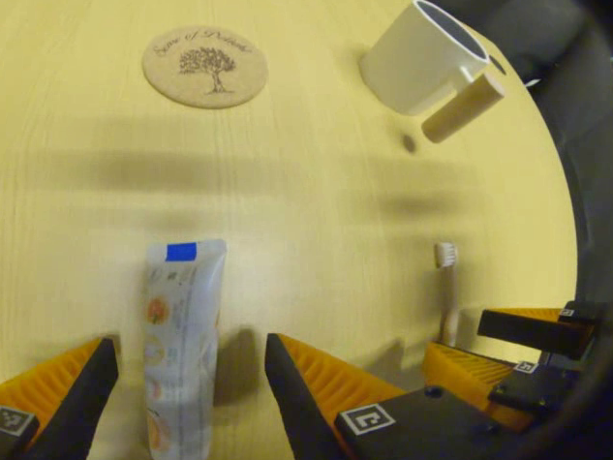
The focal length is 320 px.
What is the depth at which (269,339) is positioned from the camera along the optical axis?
155mm

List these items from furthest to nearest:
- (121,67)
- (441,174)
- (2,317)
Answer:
1. (441,174)
2. (121,67)
3. (2,317)

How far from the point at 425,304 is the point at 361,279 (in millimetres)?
74

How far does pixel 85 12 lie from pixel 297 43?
21.5 cm

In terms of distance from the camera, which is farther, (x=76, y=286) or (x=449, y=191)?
(x=449, y=191)

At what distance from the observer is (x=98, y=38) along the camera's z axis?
16.8 centimetres

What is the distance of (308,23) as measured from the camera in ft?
0.889

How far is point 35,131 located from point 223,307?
0.605ft

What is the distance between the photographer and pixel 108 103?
16.4 cm

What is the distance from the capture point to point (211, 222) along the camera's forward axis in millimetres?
179

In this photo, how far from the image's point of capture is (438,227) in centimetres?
26.1

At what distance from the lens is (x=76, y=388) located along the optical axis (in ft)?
0.258

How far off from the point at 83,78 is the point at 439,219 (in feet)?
1.050

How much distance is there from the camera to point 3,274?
11.4 cm

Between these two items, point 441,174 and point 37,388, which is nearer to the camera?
point 37,388

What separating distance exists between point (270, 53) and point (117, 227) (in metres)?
0.211

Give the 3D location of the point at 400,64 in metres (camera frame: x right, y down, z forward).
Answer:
(0.097, -0.155, 0.230)

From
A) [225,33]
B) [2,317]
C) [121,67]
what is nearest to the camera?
[2,317]

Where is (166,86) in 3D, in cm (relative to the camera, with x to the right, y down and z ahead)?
(-9.3, -11.7, 18.2)

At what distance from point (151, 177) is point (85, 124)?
0.066 meters

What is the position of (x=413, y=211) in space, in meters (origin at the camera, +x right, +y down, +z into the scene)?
(0.092, -0.015, 0.252)

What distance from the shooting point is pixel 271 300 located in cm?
18.6

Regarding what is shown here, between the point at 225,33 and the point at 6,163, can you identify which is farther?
the point at 225,33
